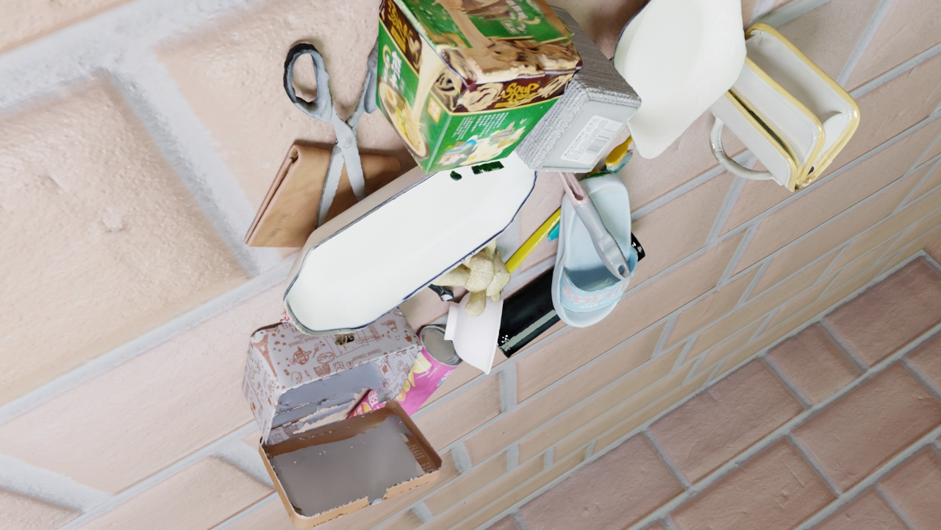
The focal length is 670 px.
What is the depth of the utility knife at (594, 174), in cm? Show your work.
Opposite edges: (631, 149), (548, 237)
Real size across the view ≈ 15.0 cm
Size in pixels = √((631 − 548)² + (237 − 149)²) = 121 px
Depth = focal length × real size ÷ size in pixels = 670 × 15.0 ÷ 121 = 83.1 cm
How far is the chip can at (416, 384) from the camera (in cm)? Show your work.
Opposite edges: (433, 324), (351, 417)
Real size across the view ≈ 17.1 cm
Size in pixels = √((433 − 351)² + (417 − 324)²) = 124 px
Depth = focal length × real size ÷ size in pixels = 670 × 17.1 ÷ 124 = 92.4 cm
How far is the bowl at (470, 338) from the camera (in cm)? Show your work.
Opposite edges: (488, 298), (477, 368)
Real size across the view ≈ 9.2 cm
Size in pixels = √((488 − 477)² + (368 − 298)²) = 71 px
Depth = focal length × real size ÷ size in pixels = 670 × 9.2 ÷ 71 = 86.8 cm
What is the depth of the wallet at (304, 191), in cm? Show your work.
Opposite edges: (248, 245), (374, 154)
Real size across the view ≈ 13.4 cm
Size in pixels = √((374 − 248)² + (245 − 154)²) = 155 px
Depth = focal length × real size ÷ size in pixels = 670 × 13.4 ÷ 155 = 57.9 cm
